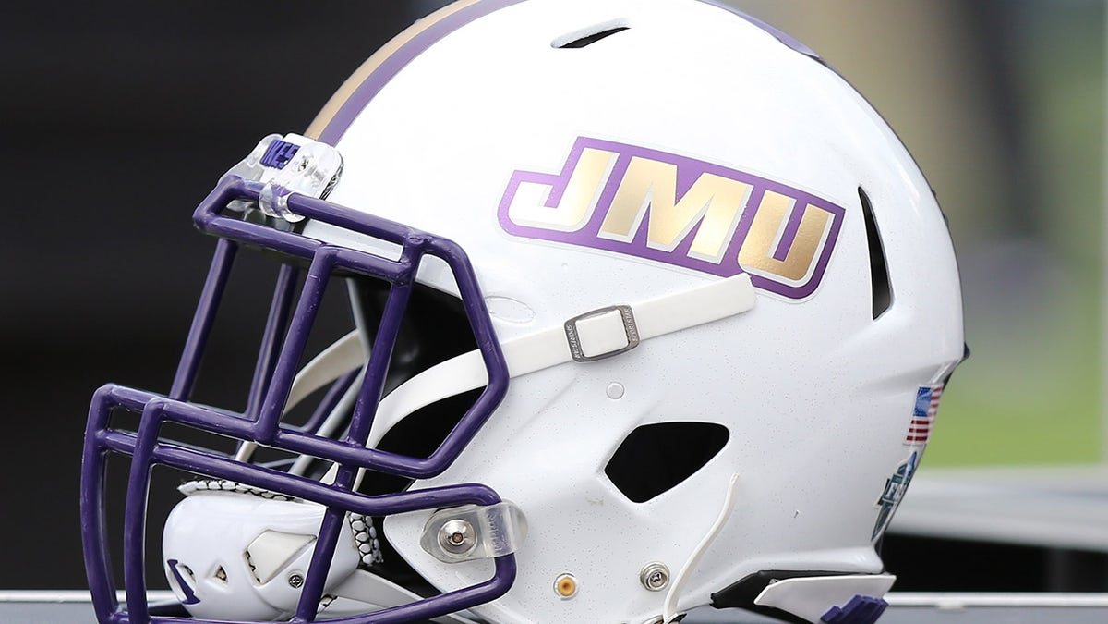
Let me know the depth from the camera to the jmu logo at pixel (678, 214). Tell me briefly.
88.4 centimetres.
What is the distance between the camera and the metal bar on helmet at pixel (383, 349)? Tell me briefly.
It's 85.6 centimetres away.
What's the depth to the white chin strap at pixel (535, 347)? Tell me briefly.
I'd say 87.5 centimetres.
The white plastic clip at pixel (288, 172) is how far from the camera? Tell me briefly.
Maybe 90.0 centimetres.
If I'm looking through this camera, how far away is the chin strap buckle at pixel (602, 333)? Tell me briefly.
87.5 centimetres or so.
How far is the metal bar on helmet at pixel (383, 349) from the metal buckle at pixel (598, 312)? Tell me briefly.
9.7 centimetres or so.
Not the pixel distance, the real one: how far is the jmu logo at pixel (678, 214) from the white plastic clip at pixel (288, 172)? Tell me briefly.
Somewhere around 17.8 centimetres.
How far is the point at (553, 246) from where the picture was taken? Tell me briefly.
Roughly 87.8 centimetres.
